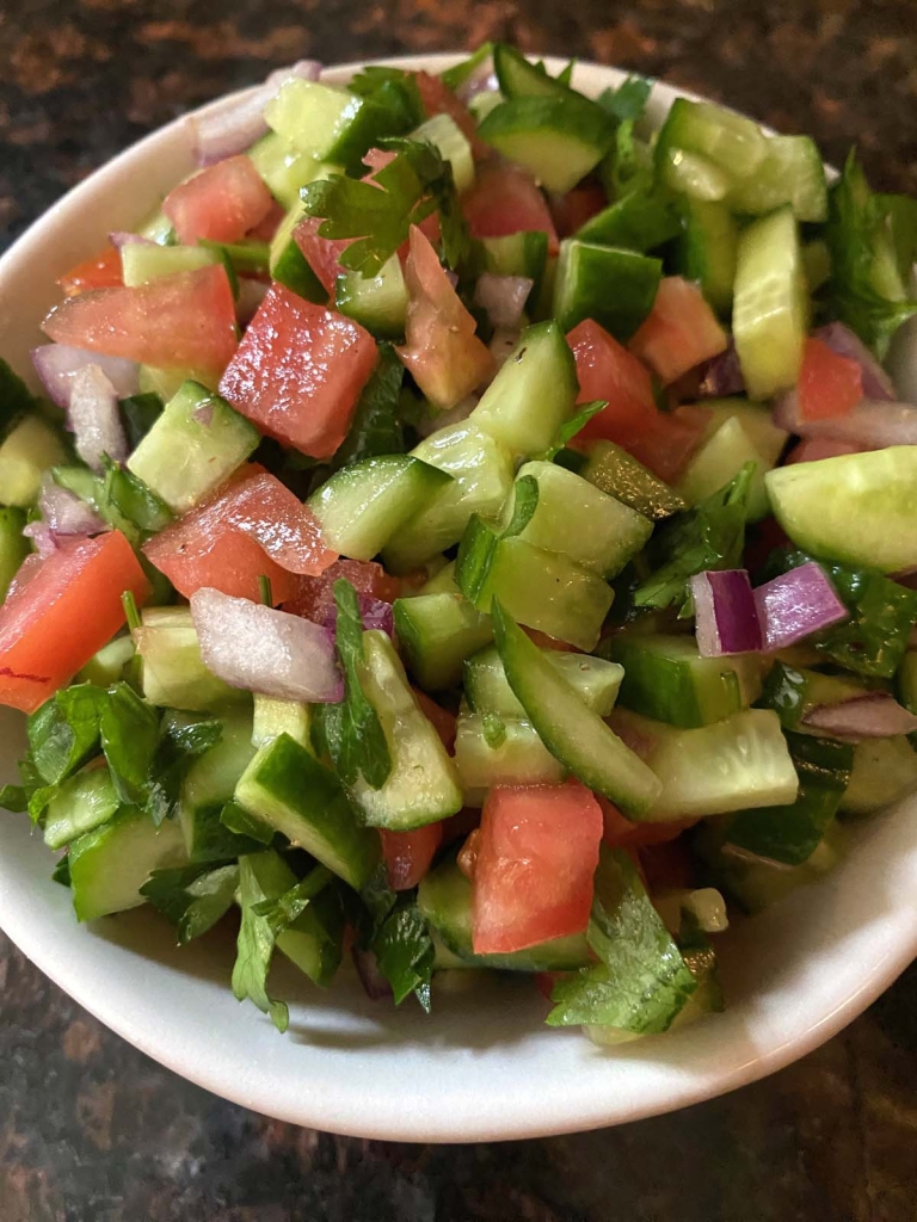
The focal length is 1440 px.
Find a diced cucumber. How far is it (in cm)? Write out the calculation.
Pixel: (571, 724)
Endpoints: (493, 612), (645, 810)
Apparent span = √((645 − 493)² + (810 − 612)²) = 250 px
True span ≈ 2.6 cm
Depth = focal length × true span / apparent span = 1440 × 2.6 / 250 = 15.0 cm
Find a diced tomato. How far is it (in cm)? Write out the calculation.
Pixel: (154, 321)
Endpoints: (42, 323), (235, 319)
Apparent span = √((235 − 42)² + (323 − 319)²) = 193 px
True span ≈ 2.3 cm
Depth = focal length × true span / apparent span = 1440 × 2.3 / 193 = 17.2 cm
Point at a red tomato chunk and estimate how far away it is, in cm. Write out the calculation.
Pixel: (300, 371)
Endpoints: (288, 289), (312, 457)
Apparent span = √((312 − 288)² + (457 − 289)²) = 170 px
True span ≈ 2.0 cm
Depth = focal length × true span / apparent span = 1440 × 2.0 / 170 = 16.9 cm
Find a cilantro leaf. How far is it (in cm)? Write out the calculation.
Pixel: (354, 710)
Endpoints: (342, 578), (373, 788)
Apparent span = √((373 − 342)² + (788 − 578)²) = 212 px
True span ≈ 2.2 cm
Depth = focal length × true span / apparent span = 1440 × 2.2 / 212 = 14.9 cm
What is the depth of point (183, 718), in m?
0.162
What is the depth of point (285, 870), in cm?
15.8
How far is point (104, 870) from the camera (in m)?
0.158
